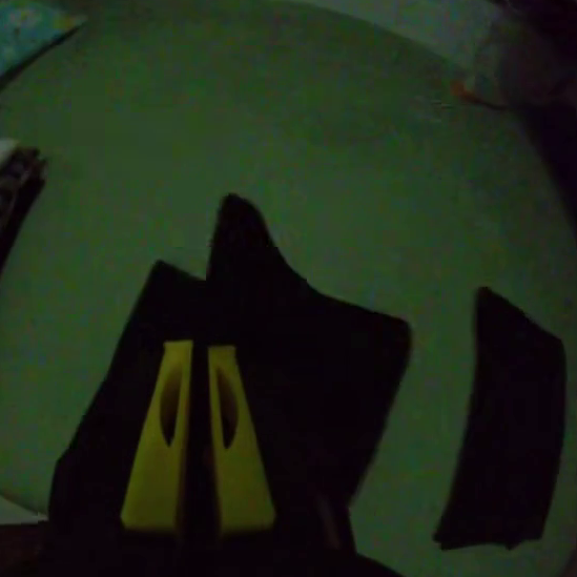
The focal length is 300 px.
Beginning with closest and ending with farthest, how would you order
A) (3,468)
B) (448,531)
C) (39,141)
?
(3,468), (448,531), (39,141)

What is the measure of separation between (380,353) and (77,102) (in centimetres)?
79.0

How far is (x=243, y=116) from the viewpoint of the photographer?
0.542m

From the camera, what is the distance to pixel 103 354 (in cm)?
32.0

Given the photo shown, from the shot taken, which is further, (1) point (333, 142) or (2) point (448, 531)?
(1) point (333, 142)

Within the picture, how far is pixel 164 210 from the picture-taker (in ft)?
1.369

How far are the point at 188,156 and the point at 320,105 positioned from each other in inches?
12.56

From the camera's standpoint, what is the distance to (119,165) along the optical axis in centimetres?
44.2

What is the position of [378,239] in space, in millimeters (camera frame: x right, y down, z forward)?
(142, -80, 471)

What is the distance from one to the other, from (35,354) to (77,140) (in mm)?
426

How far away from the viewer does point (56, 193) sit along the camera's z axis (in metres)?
0.399

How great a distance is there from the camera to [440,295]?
1.500ft

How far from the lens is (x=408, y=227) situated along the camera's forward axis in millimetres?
498

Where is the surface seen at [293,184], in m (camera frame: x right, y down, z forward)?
(0.013, -0.168, 0.482)

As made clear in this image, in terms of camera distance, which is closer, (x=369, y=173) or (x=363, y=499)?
(x=363, y=499)

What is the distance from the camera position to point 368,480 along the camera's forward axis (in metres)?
0.331

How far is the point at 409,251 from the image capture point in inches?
18.75

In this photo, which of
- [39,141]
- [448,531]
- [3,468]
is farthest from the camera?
[39,141]

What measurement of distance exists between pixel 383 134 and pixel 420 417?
0.544m

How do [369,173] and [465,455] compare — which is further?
[369,173]

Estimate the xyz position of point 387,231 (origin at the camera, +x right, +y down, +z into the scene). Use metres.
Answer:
(0.160, -0.094, 0.482)

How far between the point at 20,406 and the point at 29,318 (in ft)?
0.422

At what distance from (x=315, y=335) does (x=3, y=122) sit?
878 millimetres
